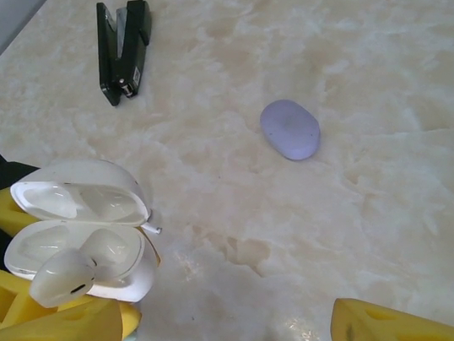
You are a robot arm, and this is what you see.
Prompt: Would the earbud near 66,277 need a longer hook than the black stapler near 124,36 to pull it in to the camera?
Response: no

Prompt: Is the sign of range_to(the black stapler) minus range_to(the earbud near 66,277) negative or positive?
Response: positive

Prompt: For a person standing where the camera is and facing the same way, which hand, left or right, is nearer to the black stapler?
Response: left

